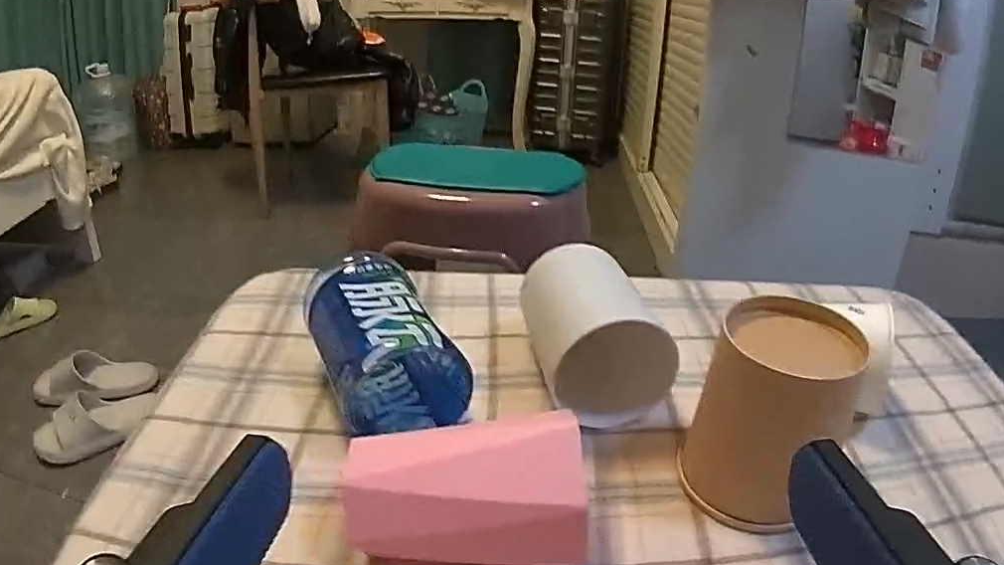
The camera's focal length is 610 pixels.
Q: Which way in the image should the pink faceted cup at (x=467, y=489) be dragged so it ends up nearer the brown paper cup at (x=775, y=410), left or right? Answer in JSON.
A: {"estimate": "right"}
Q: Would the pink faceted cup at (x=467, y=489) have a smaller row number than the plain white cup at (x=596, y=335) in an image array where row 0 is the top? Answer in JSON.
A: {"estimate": "no"}
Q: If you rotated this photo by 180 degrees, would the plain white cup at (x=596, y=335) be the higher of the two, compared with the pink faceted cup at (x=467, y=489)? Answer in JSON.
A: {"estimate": "no"}
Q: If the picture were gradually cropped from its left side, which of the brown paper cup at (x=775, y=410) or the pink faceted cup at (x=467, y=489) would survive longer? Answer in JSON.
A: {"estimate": "the brown paper cup"}
